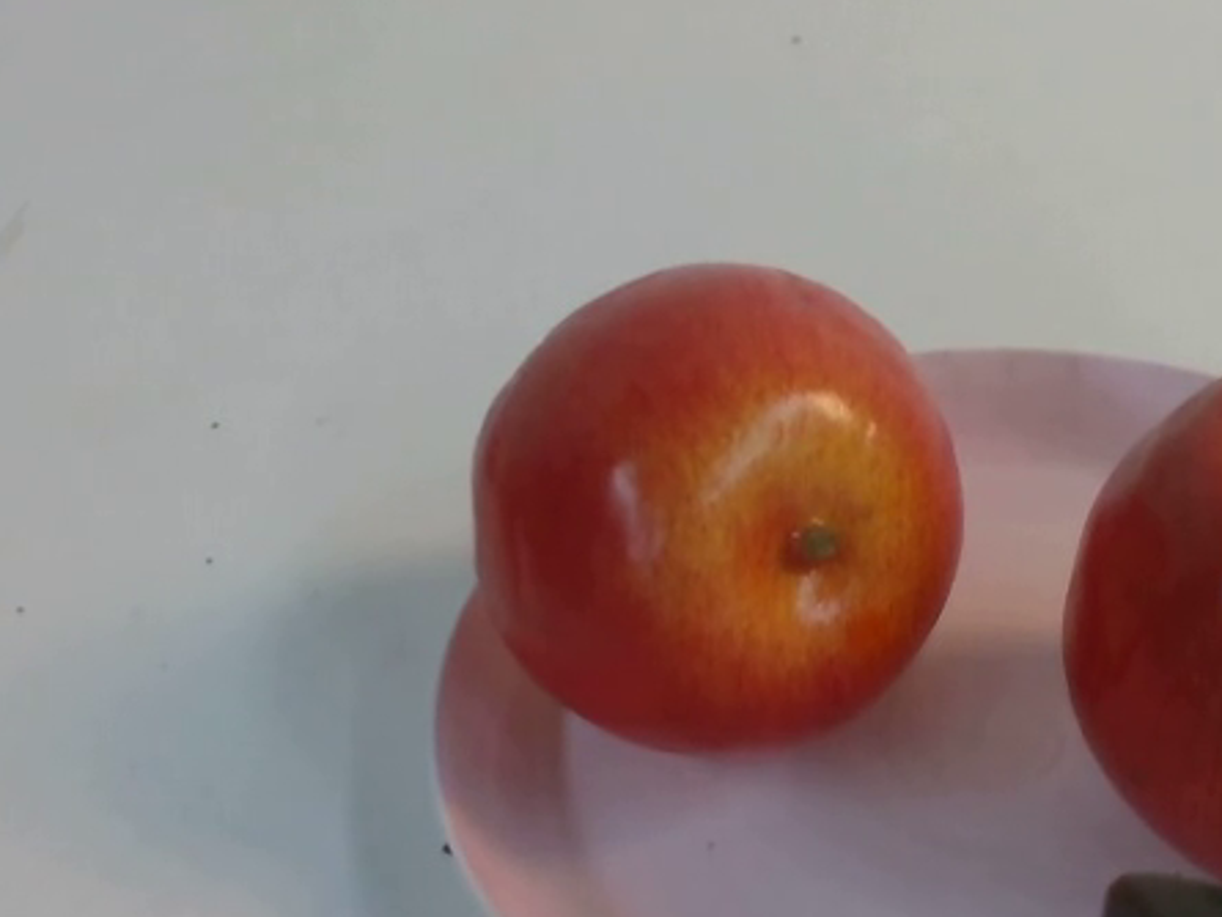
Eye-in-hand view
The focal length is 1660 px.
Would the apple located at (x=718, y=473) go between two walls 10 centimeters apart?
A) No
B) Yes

B

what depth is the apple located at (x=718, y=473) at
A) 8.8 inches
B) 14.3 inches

A

